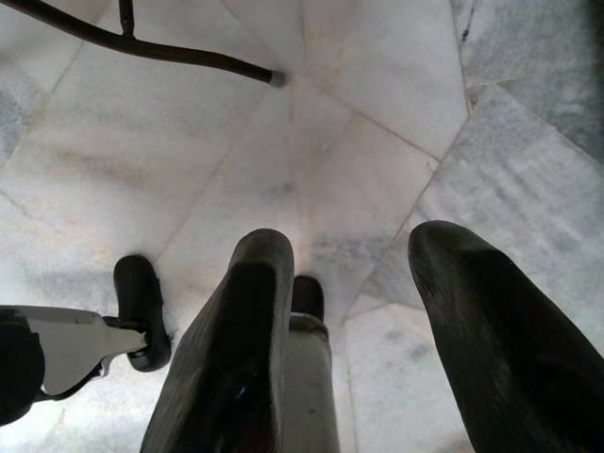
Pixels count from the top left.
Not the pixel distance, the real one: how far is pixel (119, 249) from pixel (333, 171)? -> 388 mm.
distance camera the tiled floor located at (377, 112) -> 641 mm.
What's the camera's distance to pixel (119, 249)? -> 652 mm.
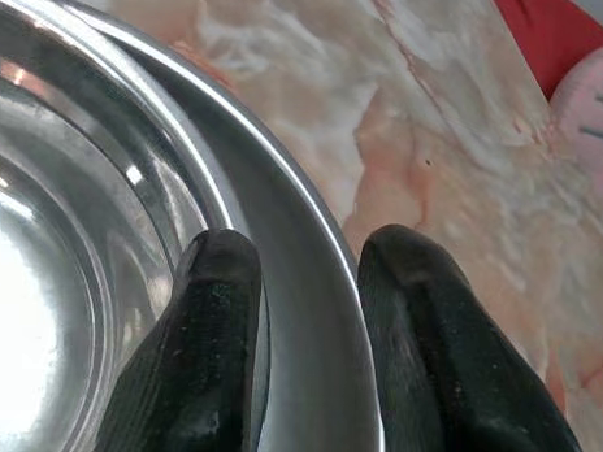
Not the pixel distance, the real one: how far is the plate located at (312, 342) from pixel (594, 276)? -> 252 mm.
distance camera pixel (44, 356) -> 123 mm.
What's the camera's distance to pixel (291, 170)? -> 175 mm.
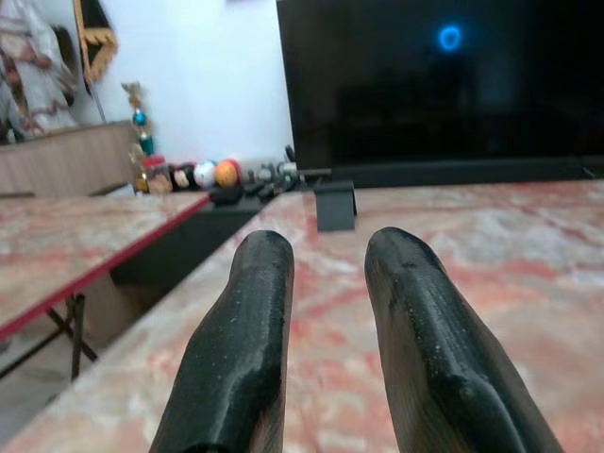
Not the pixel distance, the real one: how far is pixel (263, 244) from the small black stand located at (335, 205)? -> 562 mm.
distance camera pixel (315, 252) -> 590 mm.
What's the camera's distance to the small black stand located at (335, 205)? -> 652 mm.
